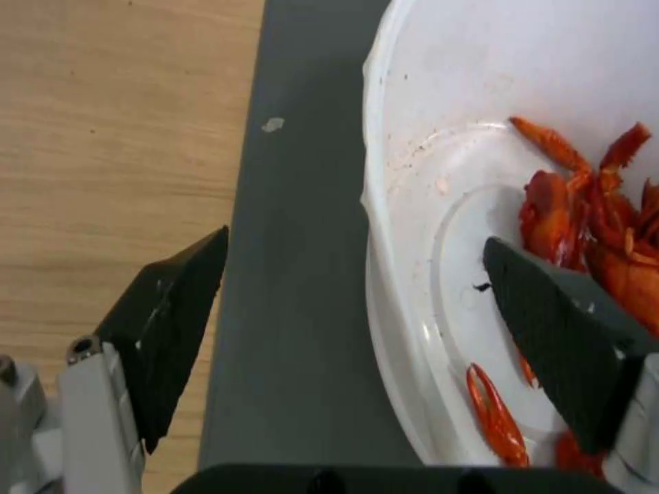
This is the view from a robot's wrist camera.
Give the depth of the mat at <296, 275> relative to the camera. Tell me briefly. The camera is 0.207 m from the mat at <296, 275>.
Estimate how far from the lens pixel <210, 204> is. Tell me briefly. Its depth is about 0.216 m.
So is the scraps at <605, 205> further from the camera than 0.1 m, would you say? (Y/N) Y
